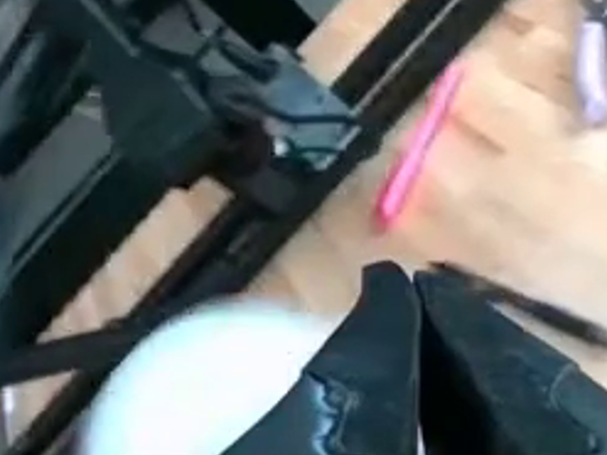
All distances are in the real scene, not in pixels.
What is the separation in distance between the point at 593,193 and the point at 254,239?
0.801 feet

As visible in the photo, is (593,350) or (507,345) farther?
(593,350)

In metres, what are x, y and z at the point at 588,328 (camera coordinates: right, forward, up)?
(0.144, 0.400, -0.050)

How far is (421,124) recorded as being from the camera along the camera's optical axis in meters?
0.533

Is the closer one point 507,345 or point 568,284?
point 507,345

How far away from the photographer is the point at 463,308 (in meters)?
0.091

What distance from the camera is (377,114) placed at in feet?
1.833

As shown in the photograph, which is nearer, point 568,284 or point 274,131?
point 568,284

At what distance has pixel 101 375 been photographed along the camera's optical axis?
63.3 cm

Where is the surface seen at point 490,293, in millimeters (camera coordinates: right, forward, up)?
(105, 445, -36)

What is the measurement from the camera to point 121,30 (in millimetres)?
502

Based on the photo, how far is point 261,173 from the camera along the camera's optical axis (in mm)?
564

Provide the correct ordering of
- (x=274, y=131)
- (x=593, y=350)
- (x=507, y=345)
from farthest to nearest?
(x=274, y=131)
(x=593, y=350)
(x=507, y=345)

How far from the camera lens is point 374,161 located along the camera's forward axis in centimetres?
55.6

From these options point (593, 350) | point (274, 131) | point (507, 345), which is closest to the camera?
point (507, 345)

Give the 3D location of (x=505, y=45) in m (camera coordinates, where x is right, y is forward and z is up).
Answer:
(0.136, 0.522, 0.122)

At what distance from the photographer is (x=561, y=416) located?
0.066m

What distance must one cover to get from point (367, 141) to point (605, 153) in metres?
0.174

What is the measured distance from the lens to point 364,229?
0.533 metres

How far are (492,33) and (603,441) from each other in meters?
0.506

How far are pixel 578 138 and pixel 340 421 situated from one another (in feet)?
1.382

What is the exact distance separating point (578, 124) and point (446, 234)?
0.103 meters

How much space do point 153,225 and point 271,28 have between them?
0.249 meters
